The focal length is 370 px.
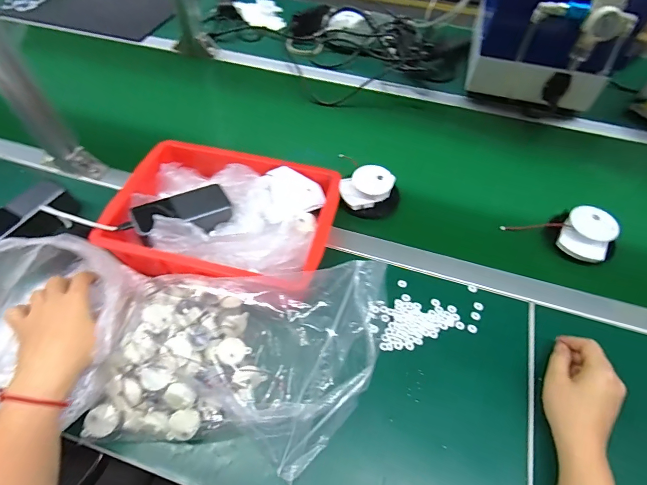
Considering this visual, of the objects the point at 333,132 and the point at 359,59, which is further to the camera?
the point at 333,132

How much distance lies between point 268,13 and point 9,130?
75.5cm

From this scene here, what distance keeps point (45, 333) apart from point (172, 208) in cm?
21.3

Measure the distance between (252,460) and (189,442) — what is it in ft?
0.248

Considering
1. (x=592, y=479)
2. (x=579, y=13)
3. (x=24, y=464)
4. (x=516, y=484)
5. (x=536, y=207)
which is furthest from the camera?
(x=536, y=207)

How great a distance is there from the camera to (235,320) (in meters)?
0.464

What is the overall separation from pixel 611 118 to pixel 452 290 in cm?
62.6

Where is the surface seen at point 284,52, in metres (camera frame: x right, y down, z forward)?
(-0.095, -0.458, 0.903)

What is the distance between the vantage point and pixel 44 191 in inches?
21.49

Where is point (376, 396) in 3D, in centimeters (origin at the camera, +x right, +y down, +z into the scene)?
(6.5, 19.0, 44.4)

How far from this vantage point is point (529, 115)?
2.537 feet

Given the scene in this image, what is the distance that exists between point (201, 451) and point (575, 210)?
0.610 meters

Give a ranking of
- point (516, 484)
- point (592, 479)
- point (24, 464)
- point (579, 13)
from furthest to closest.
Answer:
point (579, 13) → point (516, 484) → point (592, 479) → point (24, 464)

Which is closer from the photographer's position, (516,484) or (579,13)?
(516,484)

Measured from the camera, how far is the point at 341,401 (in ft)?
1.293

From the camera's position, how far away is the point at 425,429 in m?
0.420

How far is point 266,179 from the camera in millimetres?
545

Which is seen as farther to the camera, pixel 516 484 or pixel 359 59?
pixel 359 59

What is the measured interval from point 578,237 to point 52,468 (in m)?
0.711

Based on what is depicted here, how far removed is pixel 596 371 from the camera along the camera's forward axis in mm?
398

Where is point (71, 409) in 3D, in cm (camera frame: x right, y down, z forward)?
(-27.6, 18.2, 39.0)

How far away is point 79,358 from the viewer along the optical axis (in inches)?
14.24

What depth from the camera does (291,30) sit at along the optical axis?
0.927 meters
